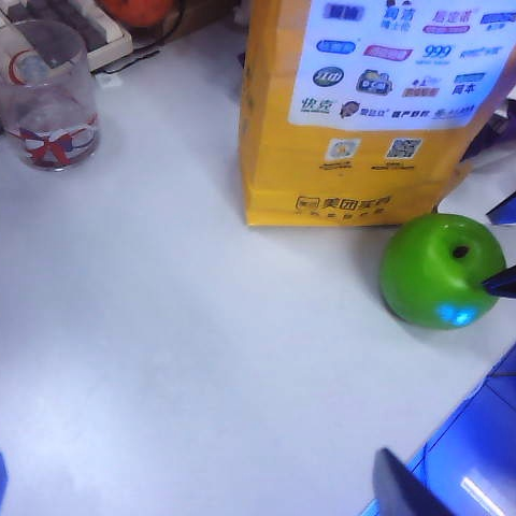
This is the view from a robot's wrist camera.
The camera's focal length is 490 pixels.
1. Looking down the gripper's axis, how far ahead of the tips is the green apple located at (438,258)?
Moving straight along its axis, the tool tip reaches the level of the green apple located at (438,258) after 211 millimetres.
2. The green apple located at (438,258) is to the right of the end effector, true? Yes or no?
yes
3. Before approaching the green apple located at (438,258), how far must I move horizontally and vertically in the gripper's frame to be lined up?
The sideways and vertical offset from the gripper's axis to the green apple located at (438,258) is 138 millimetres right and 72 millimetres down.
